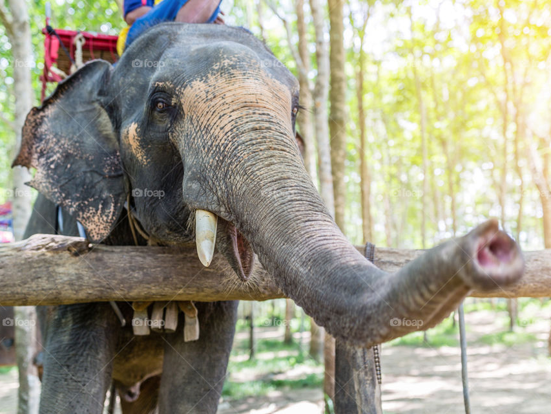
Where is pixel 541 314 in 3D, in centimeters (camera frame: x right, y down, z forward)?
(1055, 427, 2128)

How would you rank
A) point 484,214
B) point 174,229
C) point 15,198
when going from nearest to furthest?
point 174,229 < point 15,198 < point 484,214

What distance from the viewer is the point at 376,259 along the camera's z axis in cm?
285

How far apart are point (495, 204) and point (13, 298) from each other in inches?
1234

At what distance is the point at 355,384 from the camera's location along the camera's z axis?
9.21 feet

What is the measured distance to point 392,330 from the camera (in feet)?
4.12

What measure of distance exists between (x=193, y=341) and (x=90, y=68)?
5.74ft

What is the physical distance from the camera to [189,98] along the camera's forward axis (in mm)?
2344

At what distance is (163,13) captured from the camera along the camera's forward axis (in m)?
3.16

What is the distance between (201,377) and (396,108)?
57.3 ft

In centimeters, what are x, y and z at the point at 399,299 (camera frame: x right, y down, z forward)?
(28, 21, 120)

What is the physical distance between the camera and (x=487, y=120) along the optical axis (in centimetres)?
1936

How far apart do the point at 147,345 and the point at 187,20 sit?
80.0 inches

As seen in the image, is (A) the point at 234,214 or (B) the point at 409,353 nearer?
(A) the point at 234,214

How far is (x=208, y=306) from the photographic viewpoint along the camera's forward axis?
331 centimetres

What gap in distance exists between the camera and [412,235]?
41.7 meters

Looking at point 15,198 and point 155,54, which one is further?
point 15,198

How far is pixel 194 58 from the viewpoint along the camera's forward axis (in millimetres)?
2444

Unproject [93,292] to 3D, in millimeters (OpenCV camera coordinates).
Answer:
(-863, 407, 2507)

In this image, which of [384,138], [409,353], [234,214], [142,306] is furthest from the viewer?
[384,138]

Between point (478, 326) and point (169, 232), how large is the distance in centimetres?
1774

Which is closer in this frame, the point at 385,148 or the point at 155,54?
the point at 155,54

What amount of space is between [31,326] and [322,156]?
4138 mm
